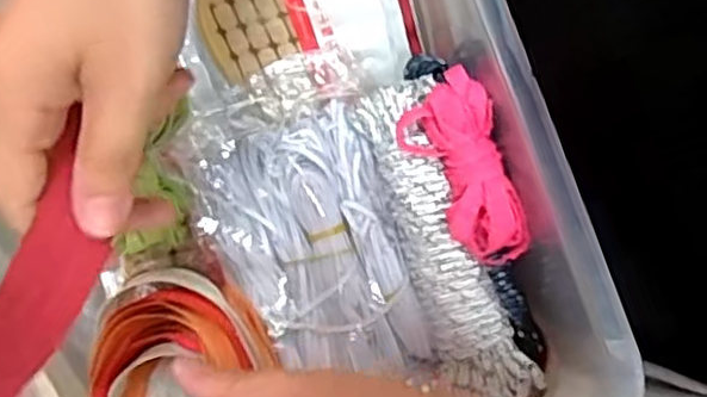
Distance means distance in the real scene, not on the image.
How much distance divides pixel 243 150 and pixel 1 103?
0.536 ft

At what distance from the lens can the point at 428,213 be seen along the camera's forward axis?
370 mm

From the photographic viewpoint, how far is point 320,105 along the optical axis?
15.87 inches

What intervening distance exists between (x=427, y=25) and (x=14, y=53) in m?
0.23

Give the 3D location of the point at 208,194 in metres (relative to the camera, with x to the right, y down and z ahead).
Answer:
(-0.071, -0.002, 0.398)

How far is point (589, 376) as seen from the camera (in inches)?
13.53

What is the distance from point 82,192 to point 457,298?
17.8 centimetres

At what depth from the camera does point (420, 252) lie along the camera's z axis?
374 mm

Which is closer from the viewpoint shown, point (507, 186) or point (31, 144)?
point (31, 144)

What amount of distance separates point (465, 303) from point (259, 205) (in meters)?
0.11

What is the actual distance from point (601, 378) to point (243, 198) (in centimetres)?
18.8

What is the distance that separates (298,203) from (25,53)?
0.17 meters

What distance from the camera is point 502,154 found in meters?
0.36

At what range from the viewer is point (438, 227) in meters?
0.37

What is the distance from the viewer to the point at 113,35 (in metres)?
0.24

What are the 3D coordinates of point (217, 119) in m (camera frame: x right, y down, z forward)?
(-0.066, -0.039, 0.393)

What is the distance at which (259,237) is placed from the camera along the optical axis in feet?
1.30

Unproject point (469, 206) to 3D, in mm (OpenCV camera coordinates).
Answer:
(52, 4, 355)

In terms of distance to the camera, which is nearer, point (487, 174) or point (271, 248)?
point (487, 174)

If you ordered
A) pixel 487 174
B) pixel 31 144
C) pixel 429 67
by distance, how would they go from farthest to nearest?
pixel 429 67
pixel 487 174
pixel 31 144

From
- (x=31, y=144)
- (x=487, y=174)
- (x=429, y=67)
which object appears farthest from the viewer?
(x=429, y=67)

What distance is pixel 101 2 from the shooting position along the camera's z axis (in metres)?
0.24
